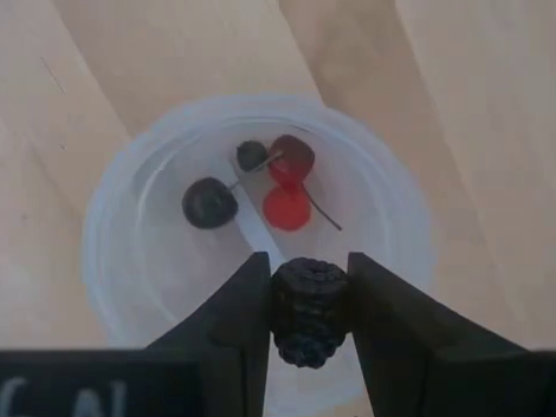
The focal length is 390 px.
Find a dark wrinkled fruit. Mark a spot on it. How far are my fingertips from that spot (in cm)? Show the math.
Where the fingertips would meet: pixel (314, 277), depth ≈ 10.9 cm
Dark wrinkled fruit: pixel (308, 281), depth ≈ 9.5 cm
Forward = object depth − fingertip depth = 9.5 − 10.9 = -1.4 cm
Right of the fingertips ≈ -0.3 cm
Down from the fingertips ≈ -0.1 cm
Total distance = √(forward² + right² + down²) = √((-1.4)² + (-0.3)² + (-0.1)²) = 1.4 cm
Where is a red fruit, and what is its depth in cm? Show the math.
Pixel: (286, 208)
Edge pixels: (263, 209), (310, 209)
Size in the image = 310 − 263 = 47 px
Physical size ≈ 2.4 cm
Distance from the camera = focal length × physical size / size in the image = 390 × 2.4 / 47 = 19.9 cm
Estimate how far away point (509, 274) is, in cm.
20.6
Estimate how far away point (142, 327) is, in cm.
21.8
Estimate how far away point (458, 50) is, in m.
0.18
